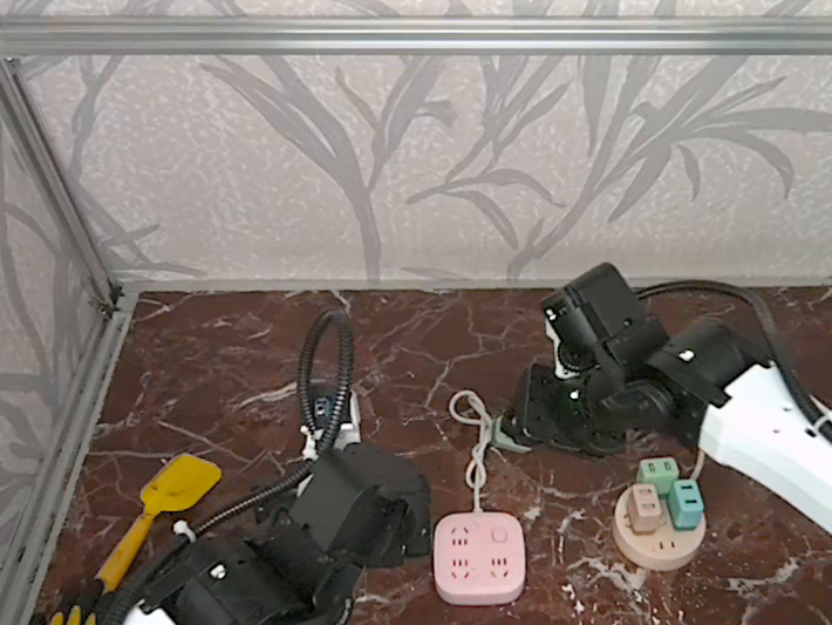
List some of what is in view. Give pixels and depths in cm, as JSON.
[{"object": "aluminium frame", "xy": [12, 40], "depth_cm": 95.7}, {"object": "yellow toy shovel", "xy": [169, 488], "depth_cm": 101.5}]
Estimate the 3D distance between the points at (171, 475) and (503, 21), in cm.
65.4
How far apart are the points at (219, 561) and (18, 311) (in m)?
0.719
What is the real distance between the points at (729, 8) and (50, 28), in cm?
75.9
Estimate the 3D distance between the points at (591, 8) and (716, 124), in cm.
23.1
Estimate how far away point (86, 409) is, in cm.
113.3
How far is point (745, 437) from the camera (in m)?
0.552
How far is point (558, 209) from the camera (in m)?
1.187
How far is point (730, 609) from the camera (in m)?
0.939
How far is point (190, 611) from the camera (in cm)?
49.2
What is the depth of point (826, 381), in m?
1.147
